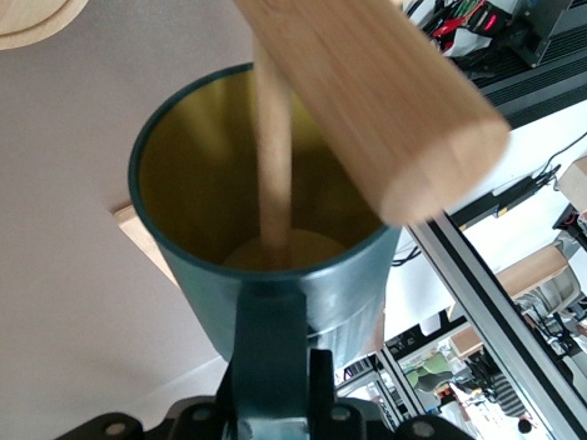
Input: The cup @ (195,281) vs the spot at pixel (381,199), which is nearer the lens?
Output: The spot at pixel (381,199)
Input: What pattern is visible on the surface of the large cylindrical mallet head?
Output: Wood grain
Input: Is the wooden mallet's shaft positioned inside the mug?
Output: Yes, the shaft of the mallet extends down into the mug.
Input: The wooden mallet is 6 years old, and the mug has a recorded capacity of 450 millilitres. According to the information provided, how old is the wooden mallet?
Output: The wooden mallet is 6 years old.
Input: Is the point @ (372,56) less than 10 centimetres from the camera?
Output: Yes
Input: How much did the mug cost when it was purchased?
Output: The price of the mug cannot be determined from the photo.
